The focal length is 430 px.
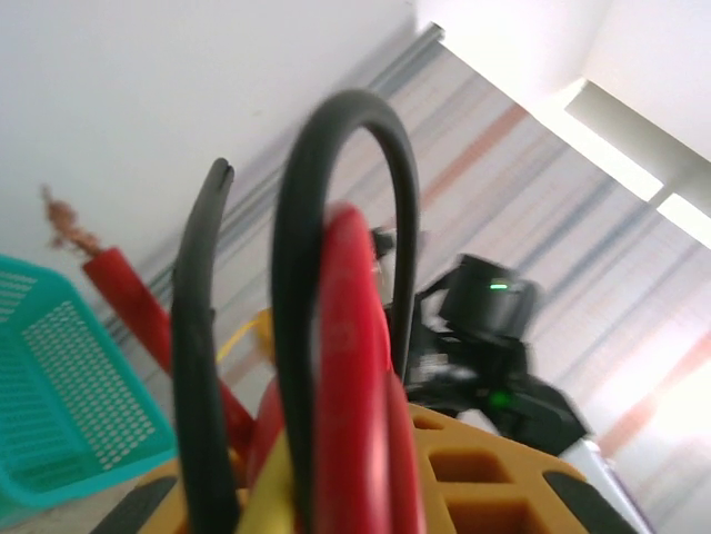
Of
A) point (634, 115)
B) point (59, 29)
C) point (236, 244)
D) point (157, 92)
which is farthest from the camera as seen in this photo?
point (634, 115)

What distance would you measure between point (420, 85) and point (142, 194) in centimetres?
60.4

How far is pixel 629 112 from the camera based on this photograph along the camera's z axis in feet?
7.318

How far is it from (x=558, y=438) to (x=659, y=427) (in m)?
0.530

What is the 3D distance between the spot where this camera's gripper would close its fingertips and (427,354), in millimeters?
216

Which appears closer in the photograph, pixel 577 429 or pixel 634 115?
pixel 577 429

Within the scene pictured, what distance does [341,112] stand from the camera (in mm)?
72

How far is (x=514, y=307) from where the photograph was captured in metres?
0.339

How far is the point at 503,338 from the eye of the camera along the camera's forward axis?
13.50 inches

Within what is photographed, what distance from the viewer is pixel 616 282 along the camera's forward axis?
76.9cm

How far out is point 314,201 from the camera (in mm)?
64

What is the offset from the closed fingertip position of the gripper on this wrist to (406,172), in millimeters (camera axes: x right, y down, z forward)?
(12, -56, 11)

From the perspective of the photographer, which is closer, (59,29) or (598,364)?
(59,29)

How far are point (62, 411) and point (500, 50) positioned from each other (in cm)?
147.5

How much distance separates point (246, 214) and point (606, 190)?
71.0cm

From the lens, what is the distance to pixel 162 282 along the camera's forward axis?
2.922 feet

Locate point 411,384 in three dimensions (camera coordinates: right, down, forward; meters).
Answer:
(0.040, 0.079, 0.284)

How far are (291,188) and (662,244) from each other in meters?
0.908

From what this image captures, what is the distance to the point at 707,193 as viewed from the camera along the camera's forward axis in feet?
7.279

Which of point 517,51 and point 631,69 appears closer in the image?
point 517,51

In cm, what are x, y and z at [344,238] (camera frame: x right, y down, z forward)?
(-0.1, -0.4, 6.5)

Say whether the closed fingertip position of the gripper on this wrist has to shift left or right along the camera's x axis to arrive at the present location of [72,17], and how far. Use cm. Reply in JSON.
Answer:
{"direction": "left", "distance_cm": 33.0}

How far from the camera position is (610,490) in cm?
34.5

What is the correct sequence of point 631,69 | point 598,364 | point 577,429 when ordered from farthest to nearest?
point 631,69 → point 598,364 → point 577,429

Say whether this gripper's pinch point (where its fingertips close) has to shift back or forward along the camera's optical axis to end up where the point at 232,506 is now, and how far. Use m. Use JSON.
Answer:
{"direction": "back", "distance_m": 0.036}

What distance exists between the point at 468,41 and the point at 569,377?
3.072 feet

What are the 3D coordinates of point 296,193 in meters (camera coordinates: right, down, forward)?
(-0.008, -0.010, 0.063)
